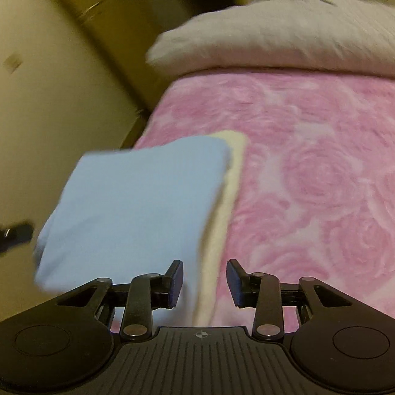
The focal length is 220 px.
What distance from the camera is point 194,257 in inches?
8.78

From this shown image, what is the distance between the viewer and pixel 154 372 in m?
0.039

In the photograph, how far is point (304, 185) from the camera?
0.986ft

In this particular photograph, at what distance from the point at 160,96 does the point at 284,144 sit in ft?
4.937

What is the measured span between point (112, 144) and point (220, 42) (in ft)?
3.826

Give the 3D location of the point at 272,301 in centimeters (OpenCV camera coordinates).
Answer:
(2.7, 3.6, 7.0)

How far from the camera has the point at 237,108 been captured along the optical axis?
45.5 cm

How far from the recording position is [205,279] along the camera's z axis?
0.236 metres

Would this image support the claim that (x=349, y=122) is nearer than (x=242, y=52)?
Yes

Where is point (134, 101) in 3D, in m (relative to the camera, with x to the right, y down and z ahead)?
(-0.494, -0.765, 1.624)

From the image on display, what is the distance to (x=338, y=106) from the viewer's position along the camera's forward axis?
35.1cm

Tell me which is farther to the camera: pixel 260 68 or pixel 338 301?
pixel 260 68

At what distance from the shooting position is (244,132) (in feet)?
1.331

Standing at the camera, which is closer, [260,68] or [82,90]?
[260,68]

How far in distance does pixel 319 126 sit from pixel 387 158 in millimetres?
137

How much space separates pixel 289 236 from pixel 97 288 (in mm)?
247

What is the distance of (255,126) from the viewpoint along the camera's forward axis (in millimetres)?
405
